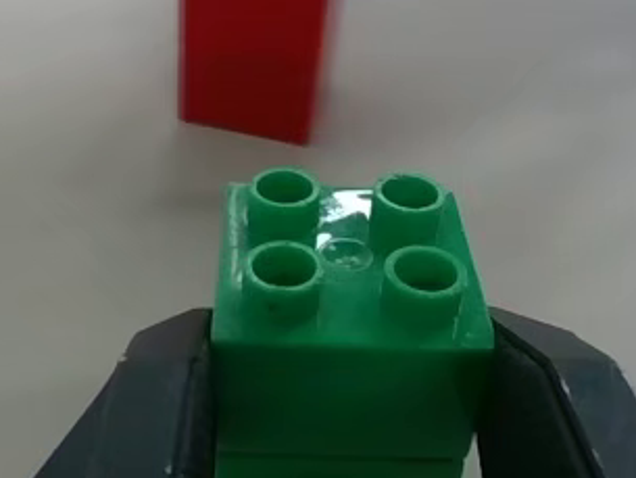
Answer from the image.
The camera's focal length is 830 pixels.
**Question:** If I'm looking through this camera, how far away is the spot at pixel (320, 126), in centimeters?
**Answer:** Looks like 20.8 cm.

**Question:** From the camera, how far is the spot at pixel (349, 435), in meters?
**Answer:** Estimated at 0.100 m.

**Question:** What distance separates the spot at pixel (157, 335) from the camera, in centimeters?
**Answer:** The depth is 9.0 cm.

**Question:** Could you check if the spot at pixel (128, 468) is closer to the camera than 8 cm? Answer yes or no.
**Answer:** yes

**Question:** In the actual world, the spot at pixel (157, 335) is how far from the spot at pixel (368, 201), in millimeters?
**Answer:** About 38 mm.

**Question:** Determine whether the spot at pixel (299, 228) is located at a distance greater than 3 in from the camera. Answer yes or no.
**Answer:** yes

